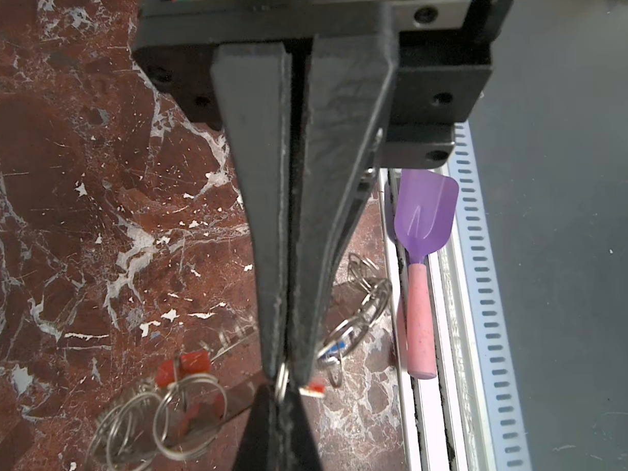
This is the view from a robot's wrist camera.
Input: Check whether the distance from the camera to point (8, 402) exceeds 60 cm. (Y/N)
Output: N
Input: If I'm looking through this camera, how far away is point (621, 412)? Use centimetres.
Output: Maybe 42.7 cm.
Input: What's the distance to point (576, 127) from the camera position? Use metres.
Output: Roughly 0.501 m.
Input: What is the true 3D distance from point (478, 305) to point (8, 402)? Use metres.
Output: Best guess: 0.449 m.
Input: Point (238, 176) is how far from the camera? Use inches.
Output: The depth is 3.4 in.
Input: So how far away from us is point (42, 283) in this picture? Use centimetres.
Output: Close to 28.7 cm.
